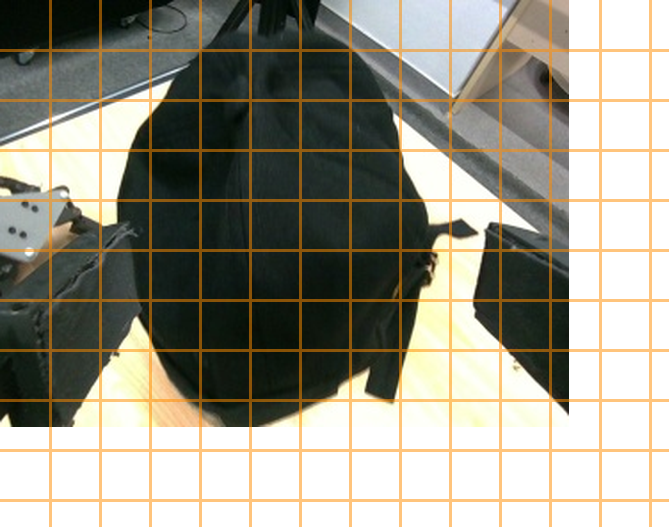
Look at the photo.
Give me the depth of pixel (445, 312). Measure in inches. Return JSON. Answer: {"value_in": 15.6}
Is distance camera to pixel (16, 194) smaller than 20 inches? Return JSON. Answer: {"value": true}
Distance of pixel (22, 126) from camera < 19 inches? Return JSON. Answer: {"value": false}
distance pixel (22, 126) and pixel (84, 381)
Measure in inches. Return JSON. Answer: {"value_in": 56.5}
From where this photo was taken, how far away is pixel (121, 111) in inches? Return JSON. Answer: {"value_in": 19.2}
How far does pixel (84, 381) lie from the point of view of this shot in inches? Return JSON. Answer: {"value_in": 2.7}
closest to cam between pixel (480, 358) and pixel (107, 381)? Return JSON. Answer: {"value": "pixel (107, 381)"}
